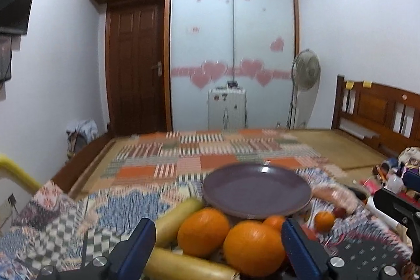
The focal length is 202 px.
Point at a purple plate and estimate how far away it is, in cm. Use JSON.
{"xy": [256, 190], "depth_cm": 36.4}
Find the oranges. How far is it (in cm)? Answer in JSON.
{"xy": [254, 248], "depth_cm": 17.8}
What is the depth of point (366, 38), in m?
1.02
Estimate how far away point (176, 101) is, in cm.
210.7
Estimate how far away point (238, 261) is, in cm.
18.1
